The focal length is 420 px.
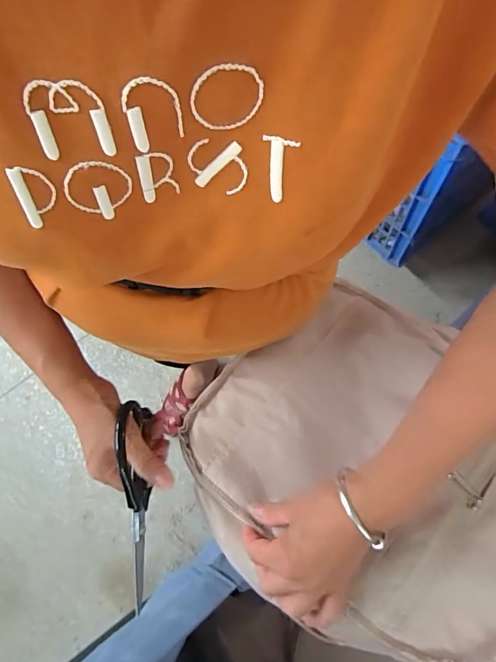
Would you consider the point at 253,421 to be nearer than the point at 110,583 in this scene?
Yes

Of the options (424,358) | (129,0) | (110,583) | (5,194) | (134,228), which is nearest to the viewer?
(129,0)

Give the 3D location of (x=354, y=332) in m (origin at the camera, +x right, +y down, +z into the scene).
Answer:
(0.121, 0.002, 0.482)

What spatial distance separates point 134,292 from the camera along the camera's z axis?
0.340 m

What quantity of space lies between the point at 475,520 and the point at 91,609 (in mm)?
1053

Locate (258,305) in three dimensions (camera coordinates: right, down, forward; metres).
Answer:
(0.010, -0.023, 0.373)

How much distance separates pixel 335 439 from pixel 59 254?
12.18 inches

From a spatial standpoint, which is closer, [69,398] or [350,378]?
[69,398]

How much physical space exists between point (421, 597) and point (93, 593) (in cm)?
100.0

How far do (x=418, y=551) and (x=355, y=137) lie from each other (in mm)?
345

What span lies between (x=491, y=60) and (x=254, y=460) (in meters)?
0.359

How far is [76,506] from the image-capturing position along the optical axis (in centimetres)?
115.9

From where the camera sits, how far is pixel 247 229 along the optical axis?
240 mm

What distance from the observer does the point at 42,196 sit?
0.678ft

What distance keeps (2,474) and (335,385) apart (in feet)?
3.711

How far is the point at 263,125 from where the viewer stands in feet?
0.643

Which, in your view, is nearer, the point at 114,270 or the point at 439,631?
the point at 114,270

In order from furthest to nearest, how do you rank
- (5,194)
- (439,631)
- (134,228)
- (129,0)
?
(439,631) > (134,228) > (5,194) > (129,0)

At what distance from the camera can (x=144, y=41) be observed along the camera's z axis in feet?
0.523

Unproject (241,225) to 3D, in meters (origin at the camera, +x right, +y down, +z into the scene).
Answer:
(-0.004, -0.059, 0.239)

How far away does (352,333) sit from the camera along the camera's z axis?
0.482 meters

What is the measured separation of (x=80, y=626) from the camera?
104.7 cm

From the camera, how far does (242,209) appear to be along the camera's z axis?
0.232 meters
